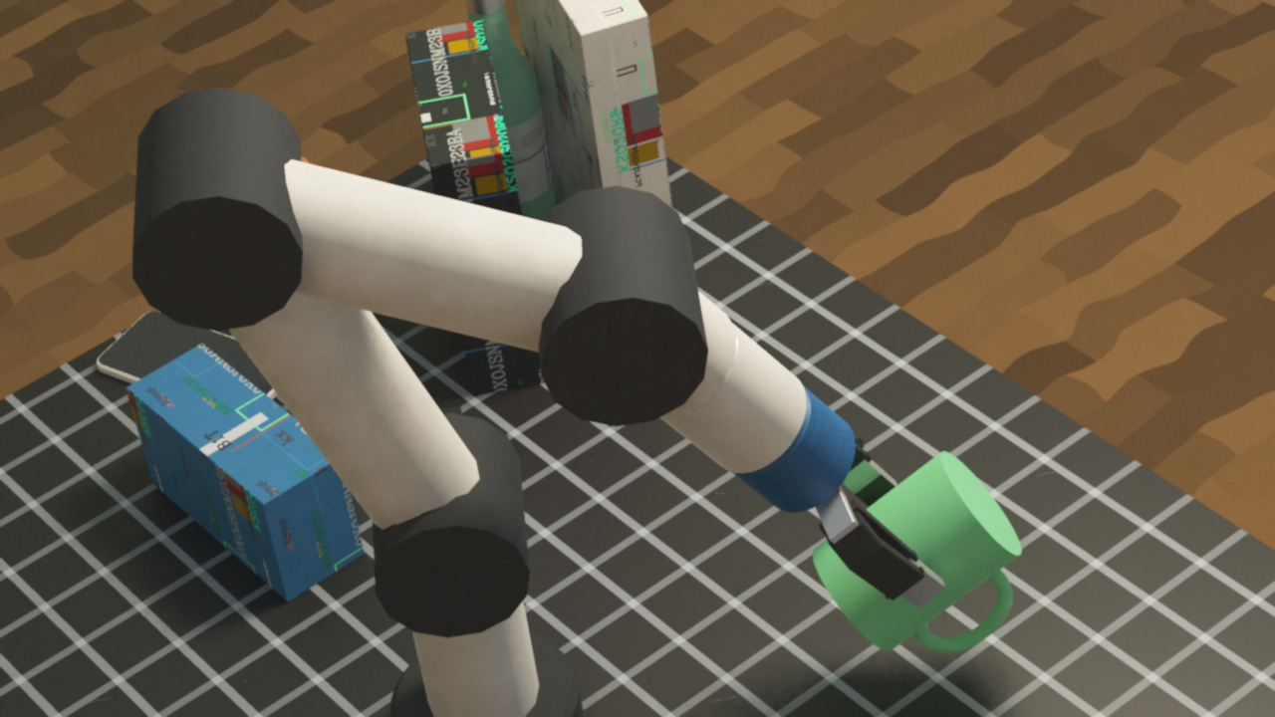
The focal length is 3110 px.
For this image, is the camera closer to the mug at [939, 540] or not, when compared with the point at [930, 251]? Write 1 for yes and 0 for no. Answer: 1
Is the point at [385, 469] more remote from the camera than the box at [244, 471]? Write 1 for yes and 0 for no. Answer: 0
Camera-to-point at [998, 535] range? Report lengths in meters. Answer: ~2.02 m.
